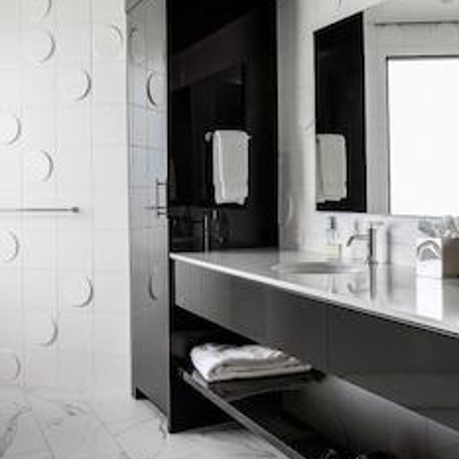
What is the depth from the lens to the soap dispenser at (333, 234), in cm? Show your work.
Edges: (334, 215), (333, 258)
Actual span across the line of sight ≈ 17.8 cm
Apparent span = sqrt((334 - 333)^2 + (258 - 215)^2) = 43 px
Focal length ≈ 630 px
Depth = focal length * actual span / apparent span = 630 * 17.8 / 43 = 260.8 cm
